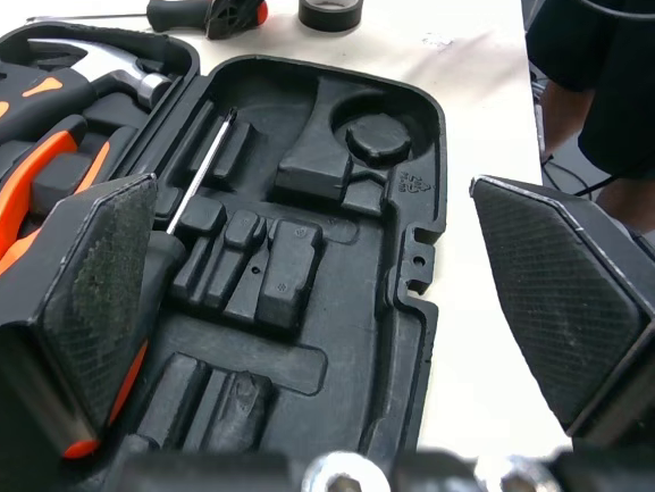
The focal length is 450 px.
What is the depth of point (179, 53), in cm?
28.2
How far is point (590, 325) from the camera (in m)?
0.063
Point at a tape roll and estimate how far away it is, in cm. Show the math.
Pixel: (329, 3)
Opposite edges: (299, 7), (361, 7)
Size in pixels = 361 - 299 = 62 px
Real size: about 5.2 cm
Distance from the camera = focal length * real size / size in pixels = 450 * 5.2 / 62 = 37.7 cm
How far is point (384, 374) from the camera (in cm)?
17.2
